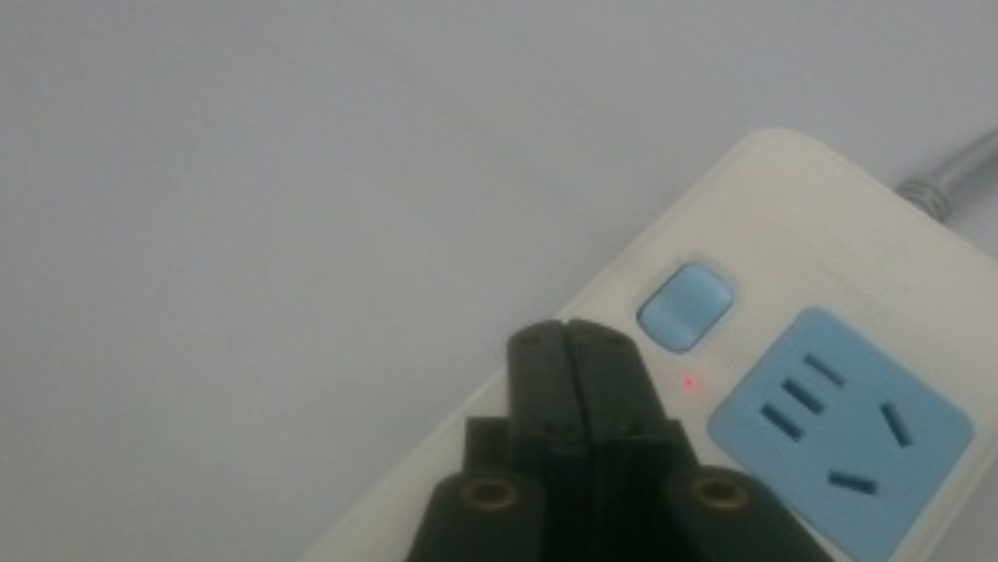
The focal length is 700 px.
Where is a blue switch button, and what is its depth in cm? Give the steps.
Pixel: (686, 308)
Edge pixels: (663, 285), (707, 329)
Apparent size = sqrt((707 - 663)^2 + (329 - 285)^2) = 62 px
Physical size: about 1.1 cm
Distance = focal length * physical size / apparent size = 700 * 1.1 / 62 = 12.4 cm
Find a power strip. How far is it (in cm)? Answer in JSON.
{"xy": [847, 343], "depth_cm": 12.4}
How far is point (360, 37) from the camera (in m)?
0.19
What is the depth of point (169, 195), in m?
0.17
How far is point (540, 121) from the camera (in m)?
0.18
